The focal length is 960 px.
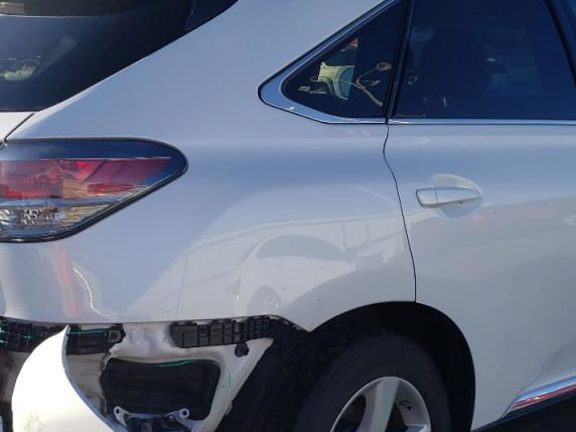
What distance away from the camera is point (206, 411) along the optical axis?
2.24 m

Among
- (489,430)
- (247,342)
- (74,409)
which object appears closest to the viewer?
(74,409)

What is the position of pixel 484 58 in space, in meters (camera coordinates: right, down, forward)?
(0.62, -0.49, 3.13)

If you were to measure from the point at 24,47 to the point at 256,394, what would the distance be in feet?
3.37

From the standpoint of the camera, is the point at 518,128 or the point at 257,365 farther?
the point at 518,128

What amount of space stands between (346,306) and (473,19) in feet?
3.85

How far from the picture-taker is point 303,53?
99.7 inches

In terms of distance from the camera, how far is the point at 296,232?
91.9 inches

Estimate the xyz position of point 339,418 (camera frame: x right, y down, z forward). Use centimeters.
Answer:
(14, 54, 252)

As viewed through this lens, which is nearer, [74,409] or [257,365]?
[74,409]

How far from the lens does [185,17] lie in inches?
94.5

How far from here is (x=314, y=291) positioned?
7.78 ft

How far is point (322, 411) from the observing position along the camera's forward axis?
7.82 ft

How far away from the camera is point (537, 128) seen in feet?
10.4

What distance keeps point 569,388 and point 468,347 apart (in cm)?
69

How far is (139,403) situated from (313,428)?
0.46 metres

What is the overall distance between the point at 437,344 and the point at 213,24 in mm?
1168

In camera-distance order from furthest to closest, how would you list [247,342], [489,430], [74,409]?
[489,430] > [247,342] > [74,409]

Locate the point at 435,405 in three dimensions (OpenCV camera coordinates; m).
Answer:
(0.44, 0.56, 2.81)

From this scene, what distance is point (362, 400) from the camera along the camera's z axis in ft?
8.71

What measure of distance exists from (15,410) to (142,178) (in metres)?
0.57

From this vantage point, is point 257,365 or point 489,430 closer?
point 257,365

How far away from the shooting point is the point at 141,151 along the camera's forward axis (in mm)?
2143
